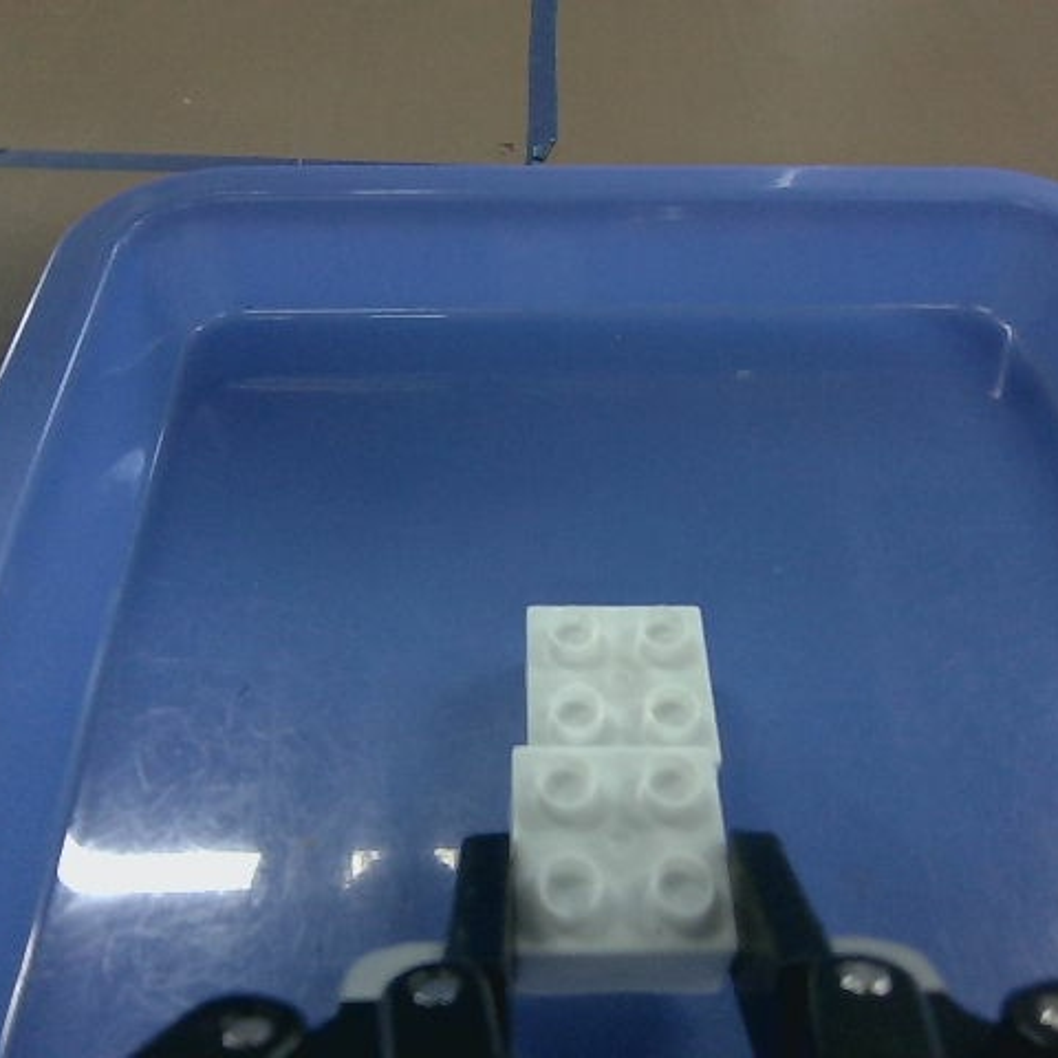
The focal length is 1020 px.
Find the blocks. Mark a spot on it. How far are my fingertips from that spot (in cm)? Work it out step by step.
Where the fingertips would meet: pixel (622, 905), depth ≈ 16.0 cm
Blocks: pixel (618, 706), depth ≈ 17.5 cm
Ahead = object depth − fingertip depth = 17.5 − 16.0 = 1.5 cm
Right of the fingertips ≈ 0.0 cm
Down from the fingertips ≈ -2.8 cm
Total distance = √(ahead² + right² + down²) = √(1.5² + 0.0² + (-2.8)²) = 3.2 cm
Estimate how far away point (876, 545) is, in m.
0.224
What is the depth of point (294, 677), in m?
0.199
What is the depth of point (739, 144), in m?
0.340
